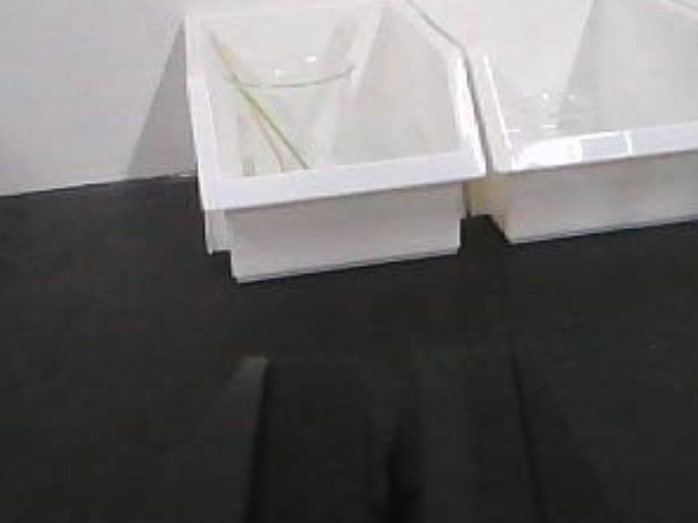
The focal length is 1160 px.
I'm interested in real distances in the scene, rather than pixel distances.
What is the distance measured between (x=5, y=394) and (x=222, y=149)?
0.543 ft

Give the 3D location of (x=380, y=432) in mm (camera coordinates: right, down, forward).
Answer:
(3, 15, 104)

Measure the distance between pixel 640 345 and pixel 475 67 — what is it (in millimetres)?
187

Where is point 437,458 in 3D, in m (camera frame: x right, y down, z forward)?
(0.007, 0.016, 0.097)

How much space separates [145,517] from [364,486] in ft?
0.057

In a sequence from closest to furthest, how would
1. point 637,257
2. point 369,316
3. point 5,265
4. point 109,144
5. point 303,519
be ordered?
point 303,519 < point 369,316 < point 637,257 < point 5,265 < point 109,144

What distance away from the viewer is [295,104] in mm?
700

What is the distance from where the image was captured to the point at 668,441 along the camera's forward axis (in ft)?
1.576

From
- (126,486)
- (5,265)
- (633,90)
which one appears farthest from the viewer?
(633,90)

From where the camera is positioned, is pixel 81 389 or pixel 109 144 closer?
pixel 81 389

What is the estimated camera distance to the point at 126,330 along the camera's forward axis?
612 millimetres

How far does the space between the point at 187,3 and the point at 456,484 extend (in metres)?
0.741

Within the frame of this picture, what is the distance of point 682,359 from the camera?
53.8 cm

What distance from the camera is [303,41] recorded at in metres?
0.809

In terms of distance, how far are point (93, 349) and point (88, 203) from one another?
0.222m

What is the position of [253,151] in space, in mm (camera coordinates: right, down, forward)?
(-56, -64, 682)

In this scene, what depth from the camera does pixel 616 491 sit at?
1.485 ft

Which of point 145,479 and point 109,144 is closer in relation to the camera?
point 145,479

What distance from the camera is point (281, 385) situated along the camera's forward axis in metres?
0.111

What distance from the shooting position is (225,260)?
27.15 inches

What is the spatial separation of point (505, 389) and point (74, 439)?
440 mm

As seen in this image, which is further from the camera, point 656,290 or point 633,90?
point 633,90

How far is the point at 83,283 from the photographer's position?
672 millimetres
